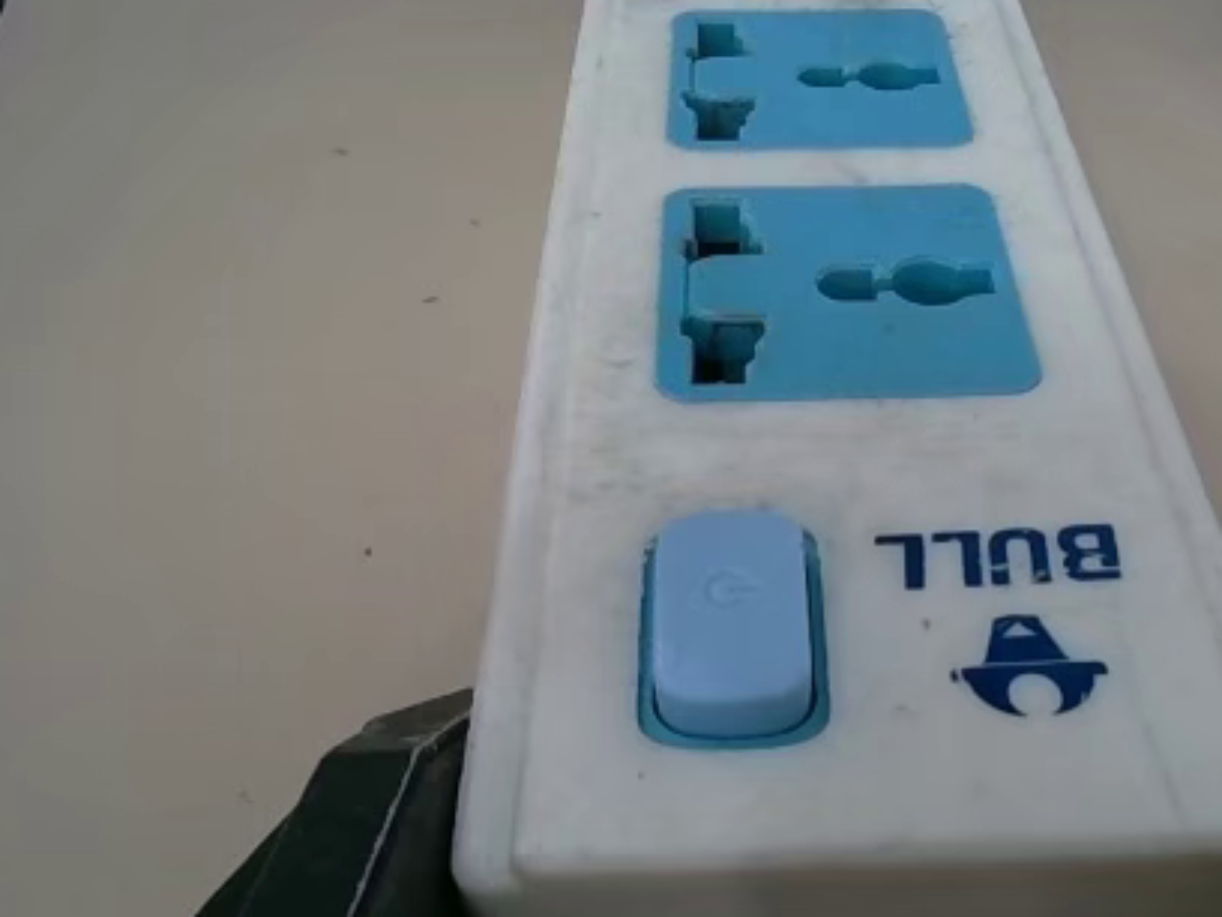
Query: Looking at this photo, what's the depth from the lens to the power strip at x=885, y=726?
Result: Approximately 74 millimetres
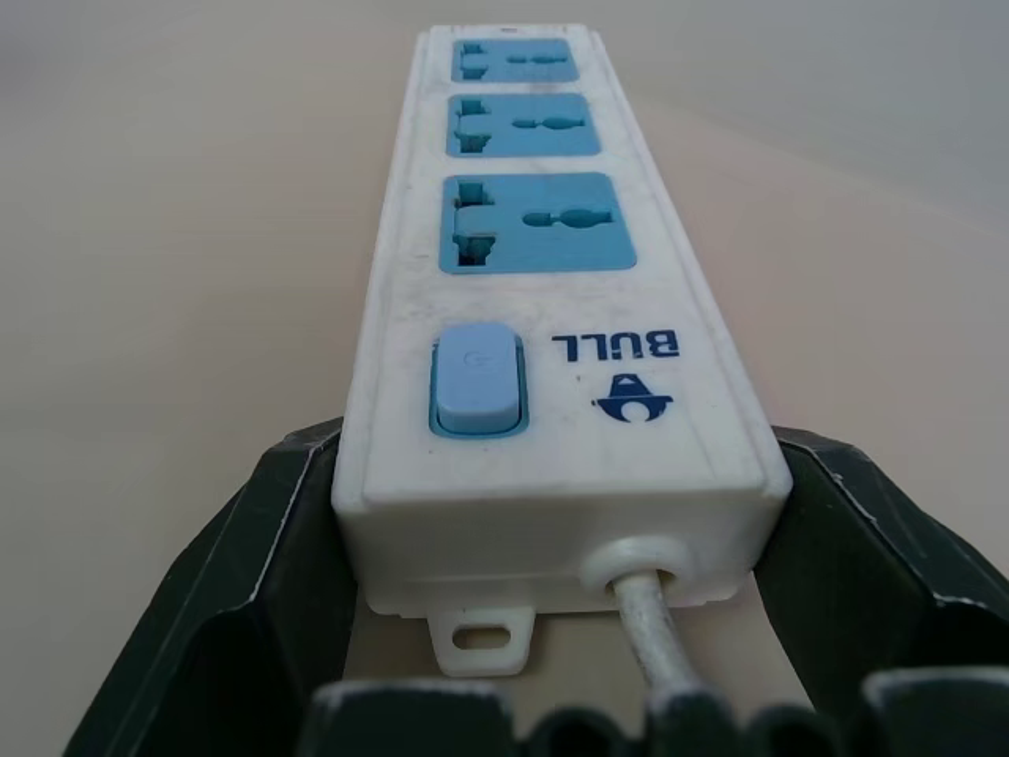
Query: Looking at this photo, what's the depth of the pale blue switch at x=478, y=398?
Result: Approximately 76 millimetres
